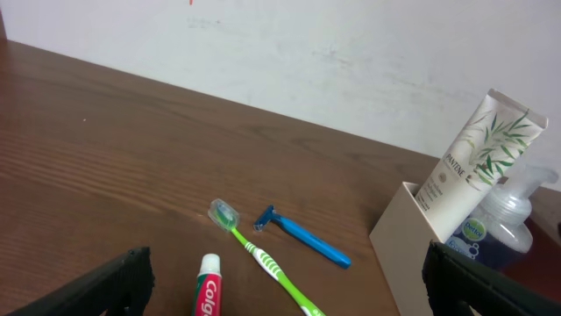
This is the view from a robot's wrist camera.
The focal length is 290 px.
### Rotating the picture 90 degrees counterclockwise, which would sit farther left, the white tube seen at (x=503, y=126) or the red toothpaste tube seen at (x=209, y=279)?
(A) the white tube
(B) the red toothpaste tube
(A)

### From the camera's view, which side of the white tube seen at (x=503, y=126) should I push, left or right, to slide it toward the red toothpaste tube seen at (x=209, y=279)?
(A) right
(B) left
(A)

### If the wrist rolled 180 degrees so the camera is upside down, would the red toothpaste tube seen at (x=209, y=279) show up to the right or left of the white tube seen at (x=503, y=126)?
(A) right
(B) left
(A)

